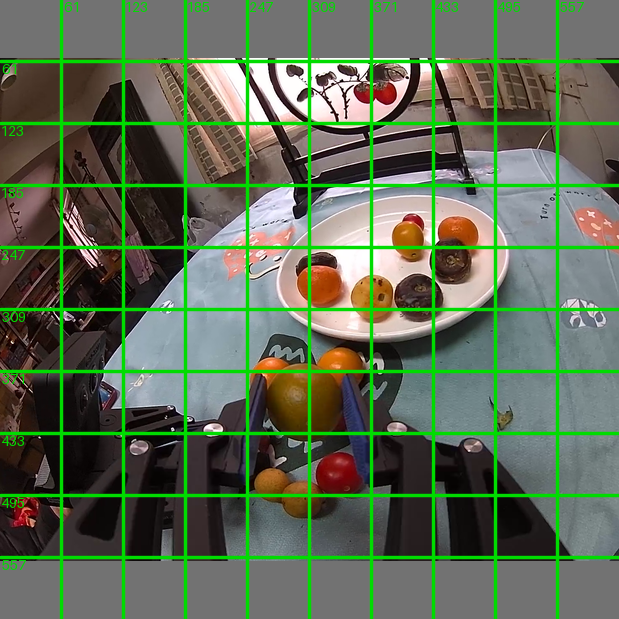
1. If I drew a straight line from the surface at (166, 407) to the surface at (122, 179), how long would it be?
191.5 cm
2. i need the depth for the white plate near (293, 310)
24.0 cm
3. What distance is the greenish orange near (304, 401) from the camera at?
10.9 cm
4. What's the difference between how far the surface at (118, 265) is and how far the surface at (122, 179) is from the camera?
93.1 cm
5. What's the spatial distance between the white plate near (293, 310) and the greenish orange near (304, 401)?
13.7 cm
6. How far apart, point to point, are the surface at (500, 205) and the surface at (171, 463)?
42.6 cm
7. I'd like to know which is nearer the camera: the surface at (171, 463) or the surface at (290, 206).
the surface at (171, 463)
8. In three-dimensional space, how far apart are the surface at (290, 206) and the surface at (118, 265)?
263.2 cm
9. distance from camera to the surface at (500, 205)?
27.2 cm
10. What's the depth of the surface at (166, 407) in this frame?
19.4 cm
